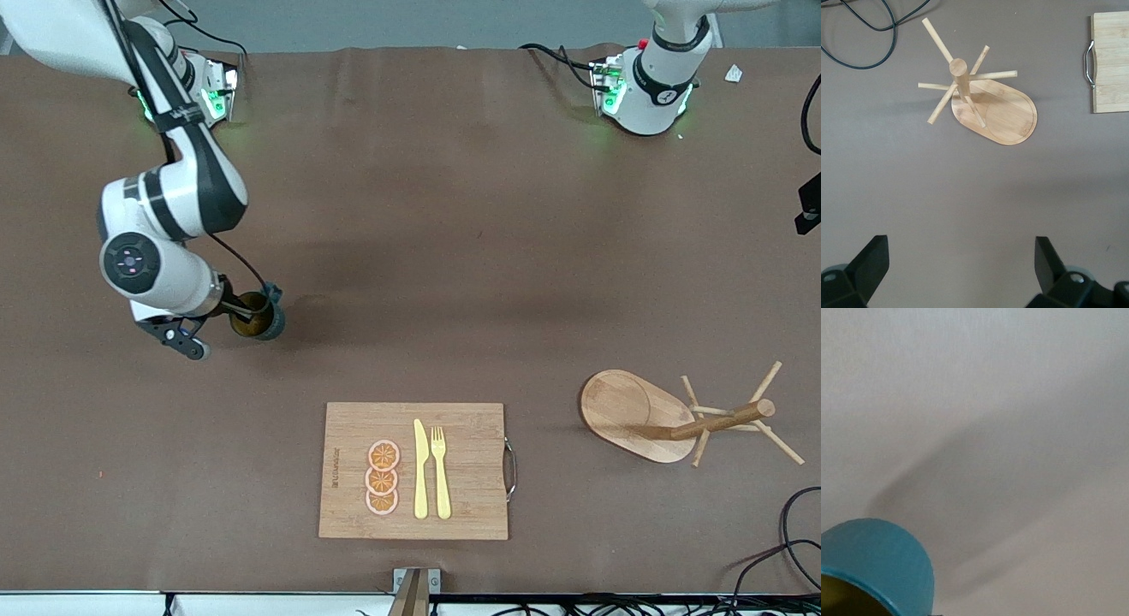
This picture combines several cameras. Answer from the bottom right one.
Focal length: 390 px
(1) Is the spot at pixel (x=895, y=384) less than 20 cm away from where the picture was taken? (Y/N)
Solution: N.
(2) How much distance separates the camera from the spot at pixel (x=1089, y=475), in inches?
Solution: Roughly 10.8 in from the viewpoint.
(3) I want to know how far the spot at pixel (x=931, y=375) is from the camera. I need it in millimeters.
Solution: Maybe 241 mm.
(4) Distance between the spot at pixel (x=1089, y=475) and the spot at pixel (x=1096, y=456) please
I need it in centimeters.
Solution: Somewhere around 1.4 cm.
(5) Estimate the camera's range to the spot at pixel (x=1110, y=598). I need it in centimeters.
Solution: Maybe 30.0 cm.
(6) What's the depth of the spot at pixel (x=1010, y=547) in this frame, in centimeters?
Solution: It's 27.6 cm away.
